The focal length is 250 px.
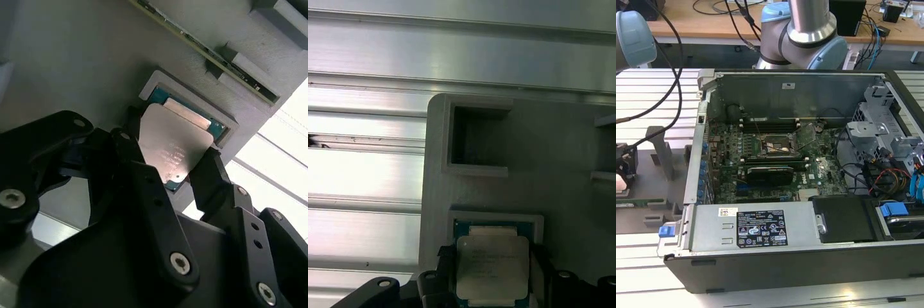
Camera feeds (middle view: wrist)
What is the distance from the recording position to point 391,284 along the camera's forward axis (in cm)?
9.8

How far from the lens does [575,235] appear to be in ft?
0.523

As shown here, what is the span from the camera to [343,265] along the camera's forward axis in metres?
0.173

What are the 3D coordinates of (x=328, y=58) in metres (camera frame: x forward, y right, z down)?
(0.170, -0.086, -0.062)

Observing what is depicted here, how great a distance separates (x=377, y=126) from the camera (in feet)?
0.558

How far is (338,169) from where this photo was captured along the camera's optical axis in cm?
17.1

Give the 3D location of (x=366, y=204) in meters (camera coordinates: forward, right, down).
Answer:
(0.171, -0.063, 0.033)

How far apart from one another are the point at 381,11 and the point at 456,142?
0.341ft

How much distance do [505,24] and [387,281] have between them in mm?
162

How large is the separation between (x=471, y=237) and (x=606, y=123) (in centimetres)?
10.4

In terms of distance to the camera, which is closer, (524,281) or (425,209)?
(524,281)

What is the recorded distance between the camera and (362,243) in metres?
0.171

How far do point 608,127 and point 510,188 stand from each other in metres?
0.072

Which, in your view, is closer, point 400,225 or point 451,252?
point 451,252

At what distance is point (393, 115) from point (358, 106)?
0.024 metres

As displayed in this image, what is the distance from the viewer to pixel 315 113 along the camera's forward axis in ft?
0.562

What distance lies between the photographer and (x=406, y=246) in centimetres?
16.9

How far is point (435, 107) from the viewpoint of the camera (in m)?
0.162

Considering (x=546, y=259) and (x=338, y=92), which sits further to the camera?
(x=338, y=92)

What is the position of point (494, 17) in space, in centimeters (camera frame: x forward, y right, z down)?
(16.6, 2.1, -9.0)

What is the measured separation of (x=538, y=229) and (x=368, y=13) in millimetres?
174
